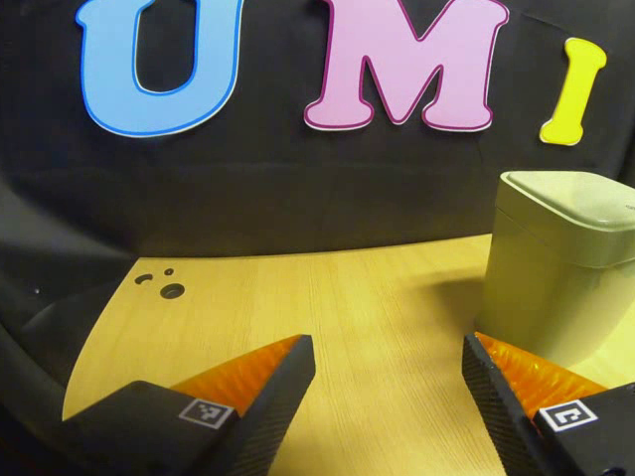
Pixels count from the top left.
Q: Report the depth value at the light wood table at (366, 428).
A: 32.6 cm.
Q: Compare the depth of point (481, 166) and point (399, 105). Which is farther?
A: Point (481, 166).
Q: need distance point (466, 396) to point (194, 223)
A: 57.1 cm.
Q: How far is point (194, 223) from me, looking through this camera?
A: 60.2 cm.
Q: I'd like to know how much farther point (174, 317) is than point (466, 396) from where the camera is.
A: 17.9 cm.
